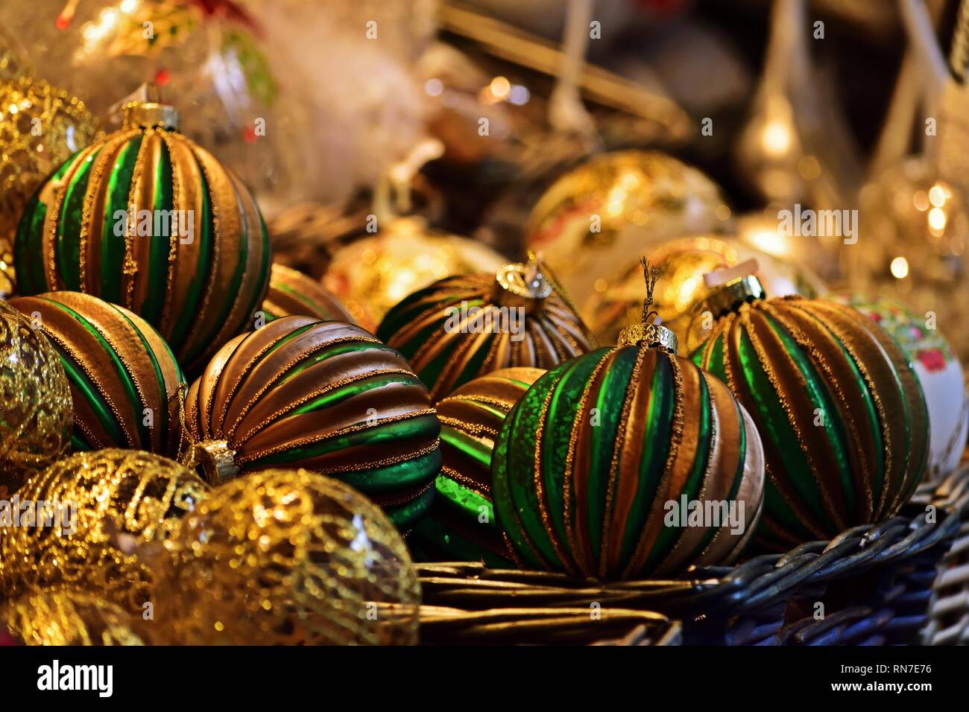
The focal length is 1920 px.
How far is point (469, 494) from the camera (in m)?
0.64
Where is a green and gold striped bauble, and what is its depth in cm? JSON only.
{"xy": [150, 234], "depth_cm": 64.9}
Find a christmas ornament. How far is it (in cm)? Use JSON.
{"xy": [628, 464], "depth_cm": 56.3}
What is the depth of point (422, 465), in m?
0.60
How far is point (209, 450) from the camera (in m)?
0.58
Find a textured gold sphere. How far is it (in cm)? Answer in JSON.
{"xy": [287, 567], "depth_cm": 49.4}
